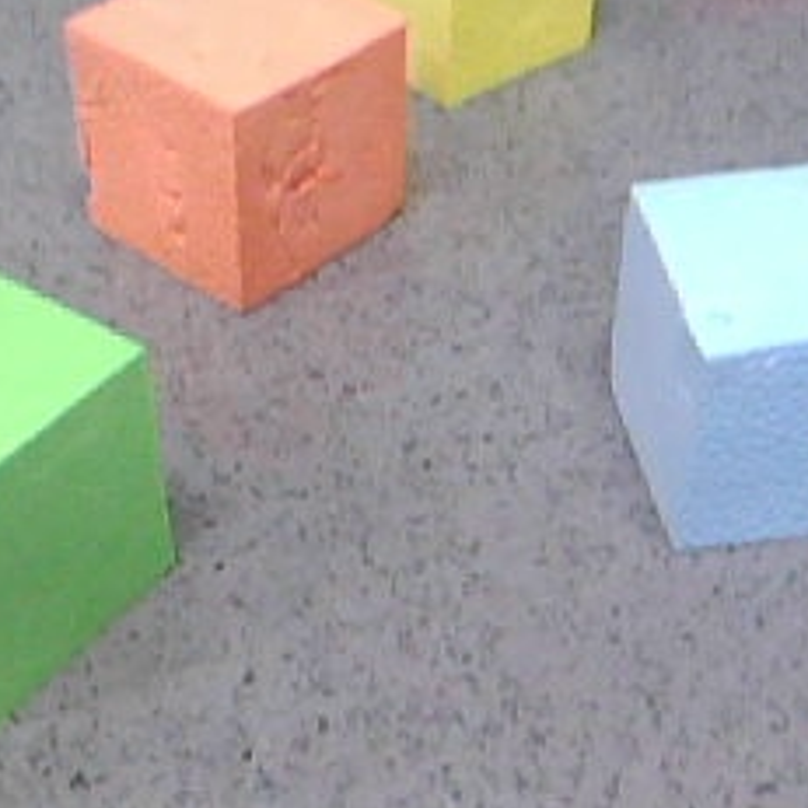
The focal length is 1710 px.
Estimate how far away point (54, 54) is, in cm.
53.2
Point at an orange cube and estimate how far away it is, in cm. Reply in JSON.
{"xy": [239, 82], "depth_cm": 41.1}
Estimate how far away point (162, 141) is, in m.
0.424
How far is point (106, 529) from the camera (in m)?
0.352
